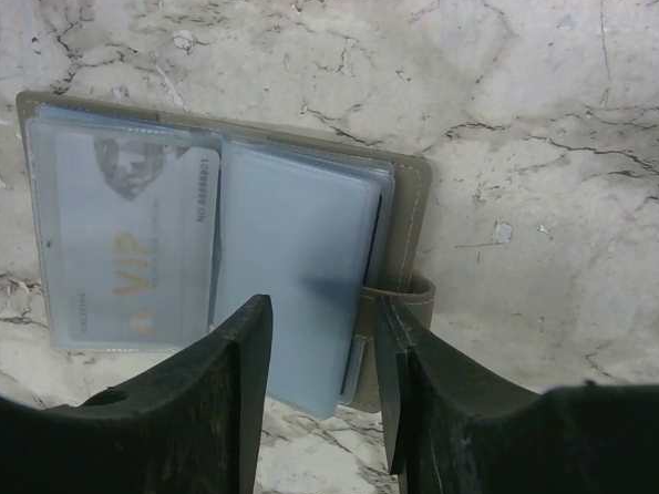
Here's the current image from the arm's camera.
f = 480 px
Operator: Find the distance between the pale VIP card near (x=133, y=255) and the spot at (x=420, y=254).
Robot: 10.9 cm
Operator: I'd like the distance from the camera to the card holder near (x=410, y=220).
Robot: 17.2 cm
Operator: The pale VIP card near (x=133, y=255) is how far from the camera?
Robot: 18.6 cm
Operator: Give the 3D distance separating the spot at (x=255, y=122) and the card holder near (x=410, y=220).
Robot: 6.6 cm
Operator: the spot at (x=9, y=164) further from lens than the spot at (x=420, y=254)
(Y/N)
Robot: Y
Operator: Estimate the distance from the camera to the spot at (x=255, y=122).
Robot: 17.3 cm
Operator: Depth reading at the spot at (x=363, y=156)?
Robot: 16.5 cm
